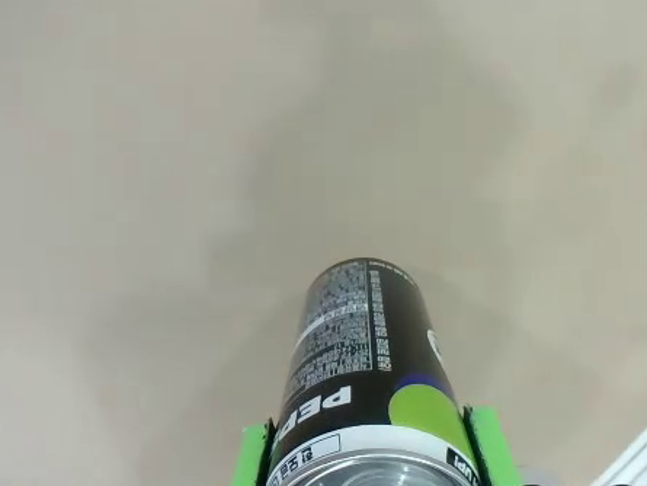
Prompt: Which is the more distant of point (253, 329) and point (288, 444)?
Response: point (253, 329)

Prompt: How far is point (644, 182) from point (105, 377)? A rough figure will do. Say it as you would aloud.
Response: three hundred twenty-seven millimetres

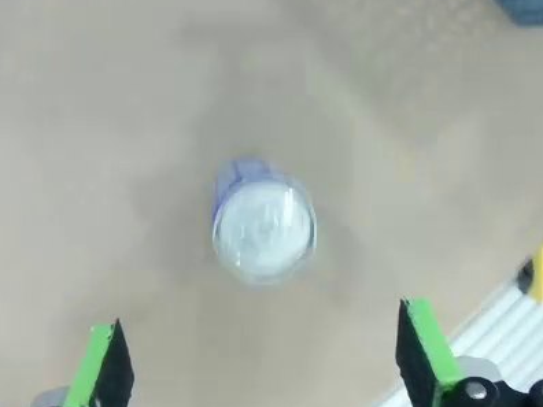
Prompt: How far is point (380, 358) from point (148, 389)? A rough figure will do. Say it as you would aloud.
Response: one hundred ninety-eight millimetres

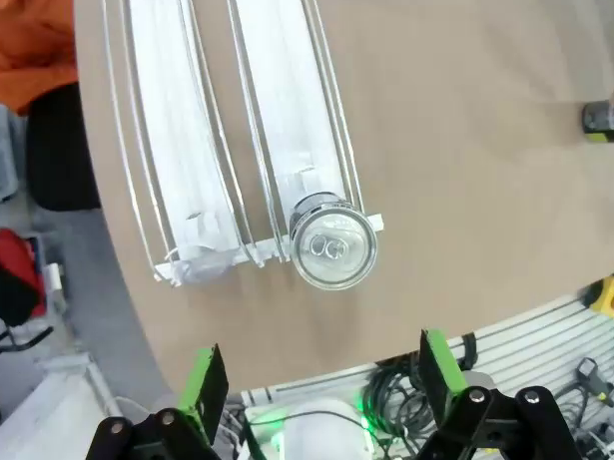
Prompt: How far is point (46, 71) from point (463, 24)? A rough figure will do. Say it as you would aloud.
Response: nine hundred fourteen millimetres

